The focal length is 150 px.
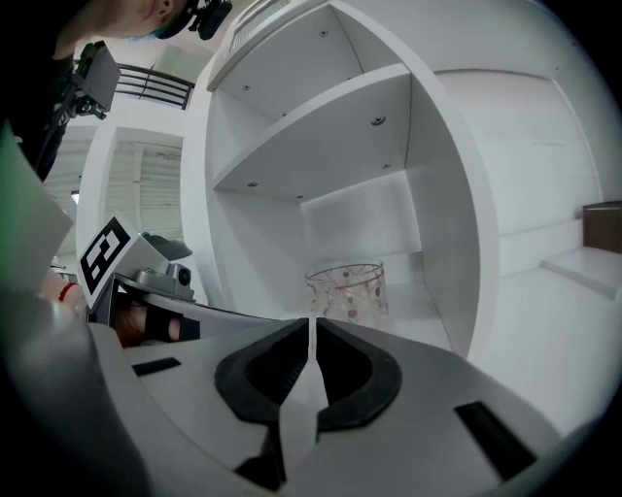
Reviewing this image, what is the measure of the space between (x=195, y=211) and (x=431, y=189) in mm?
1257

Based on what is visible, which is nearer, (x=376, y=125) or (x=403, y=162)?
(x=376, y=125)

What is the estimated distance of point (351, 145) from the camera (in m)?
0.152

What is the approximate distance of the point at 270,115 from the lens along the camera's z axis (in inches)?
11.62

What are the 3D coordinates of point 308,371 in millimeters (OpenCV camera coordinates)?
(-4, 136, 136)

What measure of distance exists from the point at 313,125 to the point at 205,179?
0.190 m

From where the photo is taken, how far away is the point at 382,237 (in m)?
0.304

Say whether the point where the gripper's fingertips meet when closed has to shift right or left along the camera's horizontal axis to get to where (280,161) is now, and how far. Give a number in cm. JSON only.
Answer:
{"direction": "left", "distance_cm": 3.2}

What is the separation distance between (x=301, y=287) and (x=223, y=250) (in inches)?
7.91

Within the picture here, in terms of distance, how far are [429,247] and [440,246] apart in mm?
67

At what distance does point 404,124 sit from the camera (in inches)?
4.48

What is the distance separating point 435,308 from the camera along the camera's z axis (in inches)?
6.51

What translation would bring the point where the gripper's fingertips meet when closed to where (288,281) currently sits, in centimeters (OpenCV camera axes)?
(-4.3, 1.4, 19.5)

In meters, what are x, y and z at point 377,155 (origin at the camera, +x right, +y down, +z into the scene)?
(0.095, -0.136, 0.183)

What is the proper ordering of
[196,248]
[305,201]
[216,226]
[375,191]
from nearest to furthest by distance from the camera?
[216,226], [375,191], [305,201], [196,248]

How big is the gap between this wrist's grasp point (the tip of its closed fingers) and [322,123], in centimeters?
16.9

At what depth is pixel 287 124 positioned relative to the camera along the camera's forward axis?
10.8 cm

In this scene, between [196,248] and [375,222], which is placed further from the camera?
[196,248]

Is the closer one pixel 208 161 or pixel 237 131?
pixel 208 161

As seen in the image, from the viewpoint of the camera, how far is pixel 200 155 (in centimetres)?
80.9

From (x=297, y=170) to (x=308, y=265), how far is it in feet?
0.782

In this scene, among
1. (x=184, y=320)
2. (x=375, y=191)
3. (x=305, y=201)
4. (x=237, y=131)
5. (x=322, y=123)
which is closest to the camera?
(x=184, y=320)

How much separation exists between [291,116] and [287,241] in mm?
236

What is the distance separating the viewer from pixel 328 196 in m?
0.360

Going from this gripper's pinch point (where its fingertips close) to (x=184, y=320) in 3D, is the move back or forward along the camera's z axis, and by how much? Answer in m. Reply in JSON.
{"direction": "back", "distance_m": 0.037}

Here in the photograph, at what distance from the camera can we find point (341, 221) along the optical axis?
13.77 inches

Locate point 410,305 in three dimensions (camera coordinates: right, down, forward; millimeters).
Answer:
(155, 89, 198)
